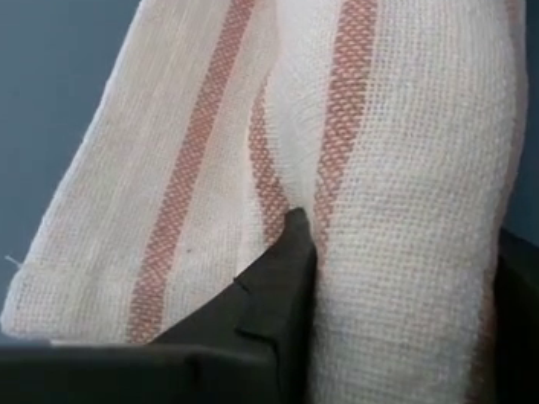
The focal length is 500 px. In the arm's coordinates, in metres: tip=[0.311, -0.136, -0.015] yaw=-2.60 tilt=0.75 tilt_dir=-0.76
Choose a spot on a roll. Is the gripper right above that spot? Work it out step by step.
Roll: at (406, 230)
Where the gripper would land: (387, 246)
Error right in the picture: about 0.008 m
Error up in the picture: about -0.004 m
Picture right, in the arm's axes = (cos(yaw), sin(yaw)) = (cos(-2.60), sin(-2.60)) = (-0.857, -0.516)
Picture up, in the arm's axes = (-sin(yaw), cos(yaw)) = (0.516, -0.857)
Move = error right * picture right + error up * picture up = 0.008 * (-0.857, -0.516) + (-0.004) * (0.516, -0.857) = (-0.009, -0.001) m
Target = tip + move = (0.311, -0.136) + (-0.009, -0.001) = (0.302, -0.137) m
Length of the move = sqrt((-0.009)^2 + (-0.001)^2) = 0.009 m
Lined up (within 0.02 m)? 0.009 < 0.02, so yes
